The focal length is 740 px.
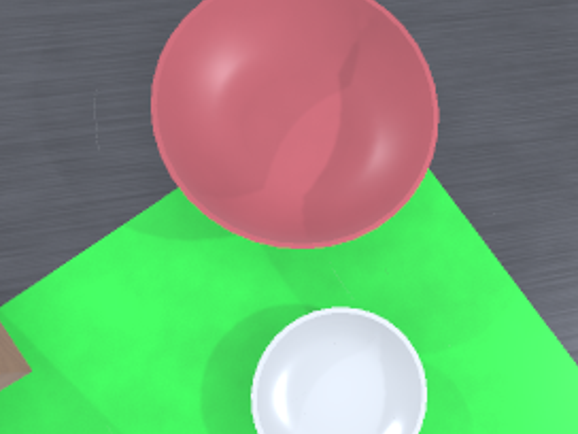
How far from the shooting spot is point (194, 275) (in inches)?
17.27

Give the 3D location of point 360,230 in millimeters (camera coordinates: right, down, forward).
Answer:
(40, 8, 406)

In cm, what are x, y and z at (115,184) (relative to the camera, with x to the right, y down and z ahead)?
(-9.5, -1.8, 44.7)

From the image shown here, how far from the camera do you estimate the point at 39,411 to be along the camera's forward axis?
423 mm

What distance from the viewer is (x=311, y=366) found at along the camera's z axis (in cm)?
42.8

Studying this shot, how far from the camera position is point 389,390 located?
0.426 metres

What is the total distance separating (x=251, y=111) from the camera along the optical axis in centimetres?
45.3

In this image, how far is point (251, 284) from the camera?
0.439 metres

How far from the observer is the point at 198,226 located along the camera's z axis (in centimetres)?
44.4

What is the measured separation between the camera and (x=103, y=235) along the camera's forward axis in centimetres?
44.2

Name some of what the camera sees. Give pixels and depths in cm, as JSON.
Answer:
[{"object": "bowl", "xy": [338, 396], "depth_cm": 42.5}]
